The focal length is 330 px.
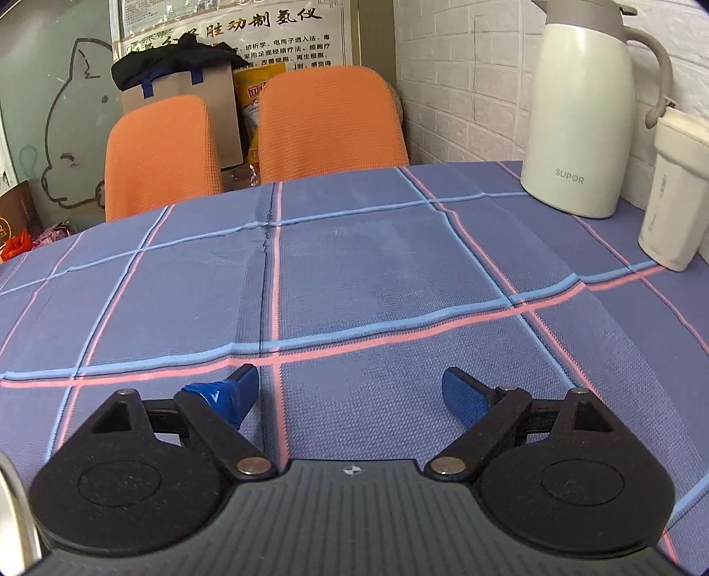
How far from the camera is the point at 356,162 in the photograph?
78.0cm

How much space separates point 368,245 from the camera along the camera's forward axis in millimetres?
263

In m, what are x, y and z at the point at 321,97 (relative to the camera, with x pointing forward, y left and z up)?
(0.725, 0.081, 0.481)

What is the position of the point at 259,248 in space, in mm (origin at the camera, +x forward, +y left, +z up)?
(269, 80, 35)

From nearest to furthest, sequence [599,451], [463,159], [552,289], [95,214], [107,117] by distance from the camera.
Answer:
[599,451] → [552,289] → [463,159] → [107,117] → [95,214]

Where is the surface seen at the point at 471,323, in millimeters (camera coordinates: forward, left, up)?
(188, -69, -20)

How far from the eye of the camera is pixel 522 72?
1.440ft

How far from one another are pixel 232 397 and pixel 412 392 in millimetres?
86

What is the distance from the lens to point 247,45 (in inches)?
36.00

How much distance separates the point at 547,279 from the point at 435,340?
4.24 inches

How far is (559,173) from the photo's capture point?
28.3 centimetres

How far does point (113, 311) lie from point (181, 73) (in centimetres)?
98.4

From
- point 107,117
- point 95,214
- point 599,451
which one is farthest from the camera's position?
point 95,214

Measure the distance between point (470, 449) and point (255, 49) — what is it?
131.7cm

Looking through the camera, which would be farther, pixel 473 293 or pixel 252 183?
pixel 252 183

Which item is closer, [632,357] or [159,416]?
[159,416]

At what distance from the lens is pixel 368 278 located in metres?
0.228

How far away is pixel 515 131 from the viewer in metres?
0.520

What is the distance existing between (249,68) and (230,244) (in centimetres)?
102.5

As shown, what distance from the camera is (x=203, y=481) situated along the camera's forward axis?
0.157 ft

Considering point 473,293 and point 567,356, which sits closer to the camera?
point 567,356

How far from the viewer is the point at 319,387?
0.526 feet

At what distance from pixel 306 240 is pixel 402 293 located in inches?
4.06
